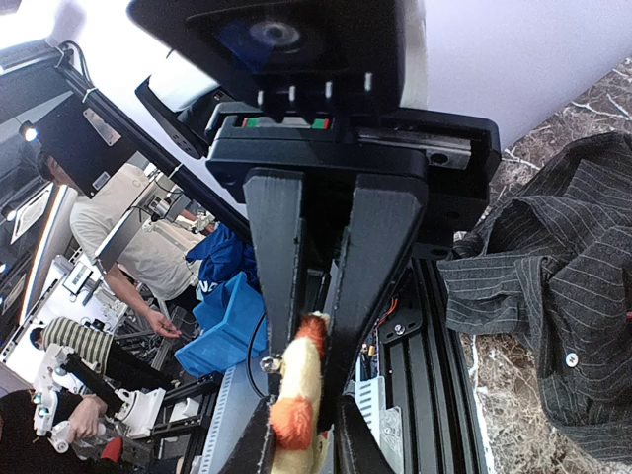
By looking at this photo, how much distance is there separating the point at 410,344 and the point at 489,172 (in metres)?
0.359

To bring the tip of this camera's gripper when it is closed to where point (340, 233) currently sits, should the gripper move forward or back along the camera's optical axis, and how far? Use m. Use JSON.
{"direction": "forward", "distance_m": 0.034}

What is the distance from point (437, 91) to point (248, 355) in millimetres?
612

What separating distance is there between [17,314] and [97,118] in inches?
174.30

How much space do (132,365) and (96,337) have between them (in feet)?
1.315

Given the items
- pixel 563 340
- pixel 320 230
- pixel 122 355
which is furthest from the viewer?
pixel 122 355

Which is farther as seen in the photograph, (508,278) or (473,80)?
(473,80)

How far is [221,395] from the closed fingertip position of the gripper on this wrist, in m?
0.662

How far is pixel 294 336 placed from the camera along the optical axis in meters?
0.096

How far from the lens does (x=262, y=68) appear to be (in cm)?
5.2

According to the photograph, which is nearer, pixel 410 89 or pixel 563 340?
pixel 410 89

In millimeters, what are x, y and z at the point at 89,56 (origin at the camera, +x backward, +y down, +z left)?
(-518, -365, 440)

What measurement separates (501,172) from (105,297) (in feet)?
11.120

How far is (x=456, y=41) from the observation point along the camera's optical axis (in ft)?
1.470

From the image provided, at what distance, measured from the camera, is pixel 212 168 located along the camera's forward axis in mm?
111

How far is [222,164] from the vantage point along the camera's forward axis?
106mm

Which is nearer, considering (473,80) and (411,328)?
(411,328)

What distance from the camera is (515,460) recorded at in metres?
0.219

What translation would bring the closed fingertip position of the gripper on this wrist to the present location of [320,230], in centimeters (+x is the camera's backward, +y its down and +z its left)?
(-2.5, -5.4, -0.4)

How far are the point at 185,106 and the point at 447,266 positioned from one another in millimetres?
339

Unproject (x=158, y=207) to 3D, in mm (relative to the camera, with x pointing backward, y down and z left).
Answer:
(-866, -81, 408)

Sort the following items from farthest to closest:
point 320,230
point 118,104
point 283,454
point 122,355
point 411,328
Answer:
point 122,355 > point 118,104 > point 411,328 > point 320,230 > point 283,454

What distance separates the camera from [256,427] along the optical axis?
0.238 feet

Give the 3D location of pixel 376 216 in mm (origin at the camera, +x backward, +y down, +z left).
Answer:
(-90, -6, -19)

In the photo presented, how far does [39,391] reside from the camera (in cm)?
55.0

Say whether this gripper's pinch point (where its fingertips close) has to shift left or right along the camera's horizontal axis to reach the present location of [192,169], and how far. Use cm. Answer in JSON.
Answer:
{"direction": "left", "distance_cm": 23.7}

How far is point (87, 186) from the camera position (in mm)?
668
